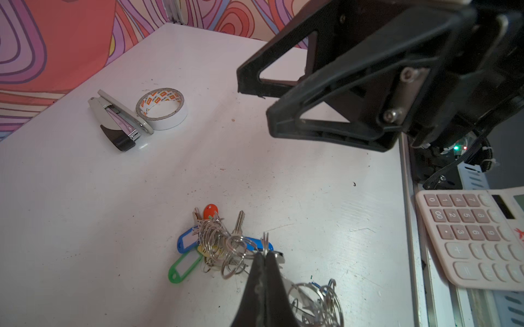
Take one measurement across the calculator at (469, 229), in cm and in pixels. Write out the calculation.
True size ~ 12.9 cm
Endpoints: (469, 190), (469, 287)
Size in pixels = 287 - 190 = 97 px
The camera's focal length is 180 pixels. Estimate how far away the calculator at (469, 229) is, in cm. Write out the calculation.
Depth = focal length * true size / size in pixels = 180 * 12.9 / 97 = 23.9 cm
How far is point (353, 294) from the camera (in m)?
0.224
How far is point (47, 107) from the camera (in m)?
0.411
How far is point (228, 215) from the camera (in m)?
0.272
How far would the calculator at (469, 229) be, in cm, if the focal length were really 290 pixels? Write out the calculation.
Depth = focal length * true size / size in pixels = 290 * 12.9 / 97 = 38.6 cm
